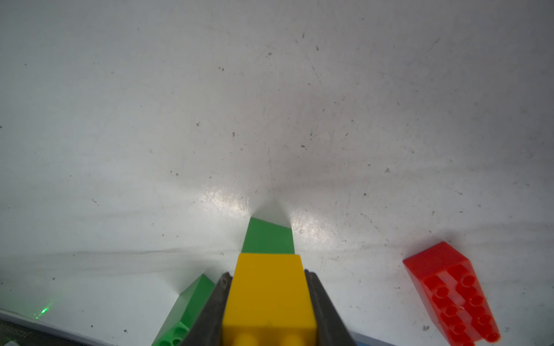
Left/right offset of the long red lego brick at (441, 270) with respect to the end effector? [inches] Right 4.3 in.
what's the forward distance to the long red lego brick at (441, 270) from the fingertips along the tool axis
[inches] 0.9 in.
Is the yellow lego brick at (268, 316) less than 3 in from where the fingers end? Yes.
